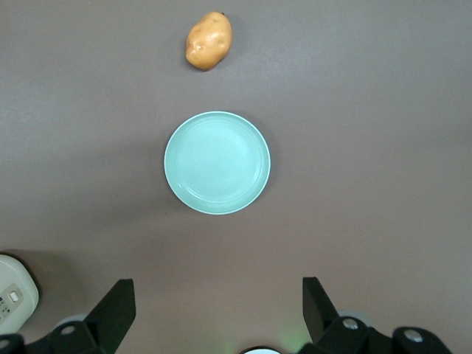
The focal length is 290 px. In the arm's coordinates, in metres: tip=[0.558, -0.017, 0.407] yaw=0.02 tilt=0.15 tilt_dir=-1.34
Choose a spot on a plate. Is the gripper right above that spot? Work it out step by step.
Plate: pixel (217, 158)
Where the gripper would land: (228, 148)
Error right in the image ≈ -0.020 m
Error up in the image ≈ -0.020 m
Image right, in the arm's axes = (cos(yaw), sin(yaw)) = (cos(0.02), sin(0.02)) = (1.000, 0.020)
Image up, in the arm's axes = (-sin(yaw), cos(yaw)) = (-0.020, 1.000)
Move = error right × image right + error up × image up = -0.020 × (1.000, 0.020) + (-0.020) × (-0.020, 1.000) = (-0.020, -0.020) m
Target = tip + move = (0.558, -0.017) + (-0.020, -0.020) = (0.538, -0.037) m
Length of the move = √((-0.020)² + (-0.020)²) = 0.028 m
Lined up (within 0.02 m)? 0.028 ≥ 0.02, so no
